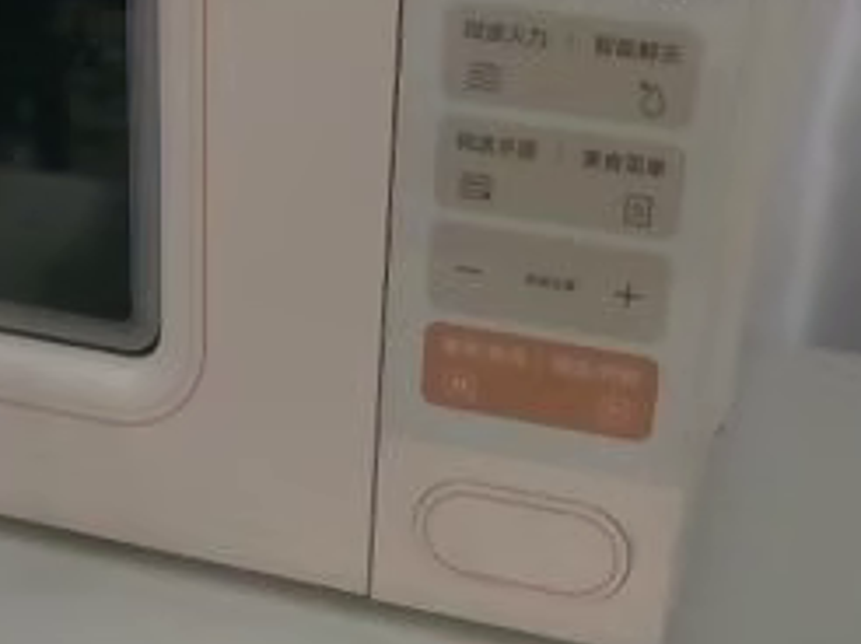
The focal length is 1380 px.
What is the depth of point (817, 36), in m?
0.645
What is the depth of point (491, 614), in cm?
37.1
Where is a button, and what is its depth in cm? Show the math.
Pixel: (519, 537)
Edges: (416, 517), (628, 561)
Size in pixels = √((628 − 416)² + (561 − 517)²) = 217 px
Actual size ≈ 5.7 cm
Distance from the camera = focal length × actual size / size in pixels = 1380 × 5.7 / 217 = 36.2 cm
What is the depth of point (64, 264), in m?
0.376
